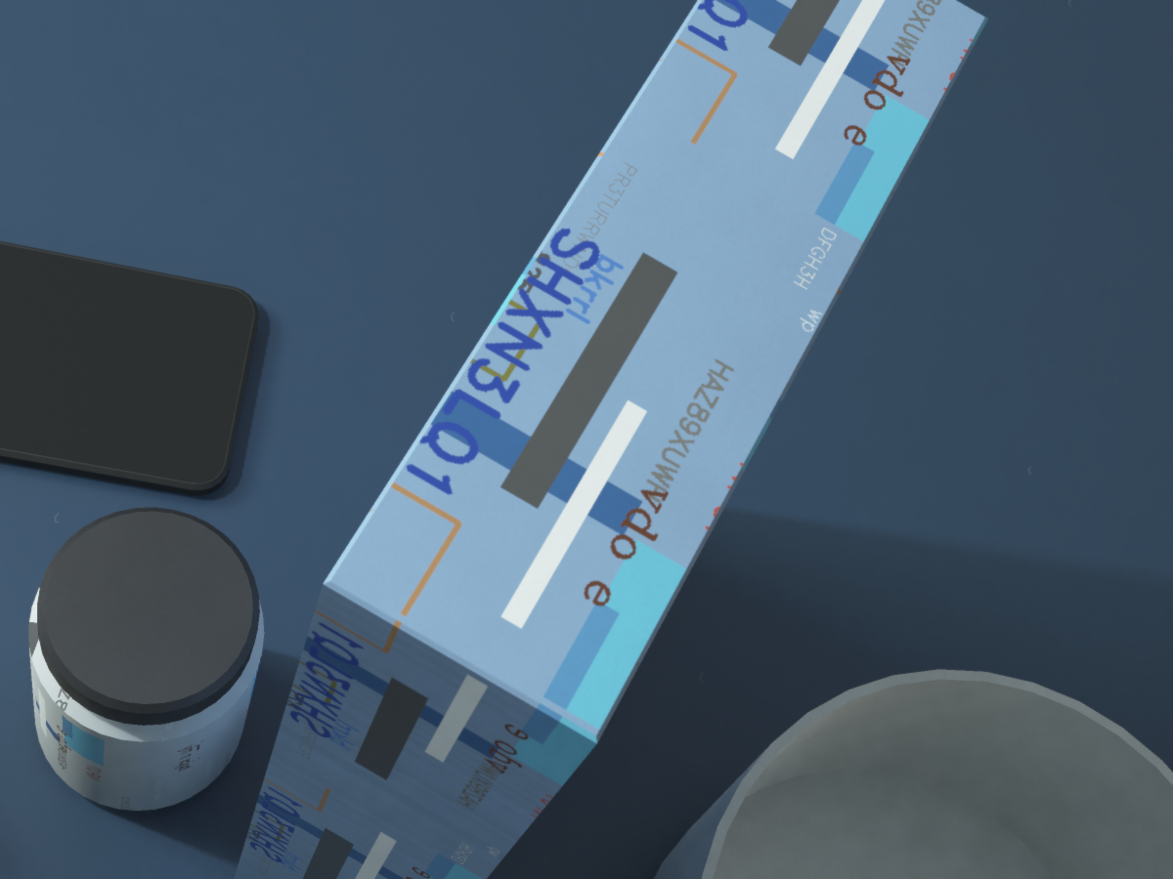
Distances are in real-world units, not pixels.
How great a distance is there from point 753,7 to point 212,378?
1.047 ft

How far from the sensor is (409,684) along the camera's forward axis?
1.173ft

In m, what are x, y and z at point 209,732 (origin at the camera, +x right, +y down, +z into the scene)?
(-0.104, 0.081, 0.563)

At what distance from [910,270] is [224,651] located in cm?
33.6

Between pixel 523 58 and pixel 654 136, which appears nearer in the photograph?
pixel 654 136

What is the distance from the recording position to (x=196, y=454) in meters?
0.664

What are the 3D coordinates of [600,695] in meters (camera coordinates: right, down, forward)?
(0.002, 0.043, 0.340)

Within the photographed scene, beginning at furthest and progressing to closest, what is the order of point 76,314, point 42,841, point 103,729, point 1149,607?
point 1149,607, point 76,314, point 42,841, point 103,729

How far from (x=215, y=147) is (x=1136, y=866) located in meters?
0.394

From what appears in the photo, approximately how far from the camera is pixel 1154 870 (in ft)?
2.043

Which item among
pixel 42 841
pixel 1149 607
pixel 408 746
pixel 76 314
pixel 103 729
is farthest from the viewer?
pixel 1149 607

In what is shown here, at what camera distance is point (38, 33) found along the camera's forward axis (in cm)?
72.5

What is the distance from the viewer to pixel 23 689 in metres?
0.629

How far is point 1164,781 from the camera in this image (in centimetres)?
59.8

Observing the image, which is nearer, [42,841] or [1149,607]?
[42,841]

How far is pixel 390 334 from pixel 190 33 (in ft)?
0.454

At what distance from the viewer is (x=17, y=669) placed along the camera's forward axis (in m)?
0.631

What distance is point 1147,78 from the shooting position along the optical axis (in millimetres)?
831

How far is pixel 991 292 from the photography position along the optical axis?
770 millimetres

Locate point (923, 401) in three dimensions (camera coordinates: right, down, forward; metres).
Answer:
(0.123, -0.014, 0.743)

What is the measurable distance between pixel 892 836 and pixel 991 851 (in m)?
0.034

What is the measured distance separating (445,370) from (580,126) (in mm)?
117

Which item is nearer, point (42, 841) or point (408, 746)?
point (408, 746)
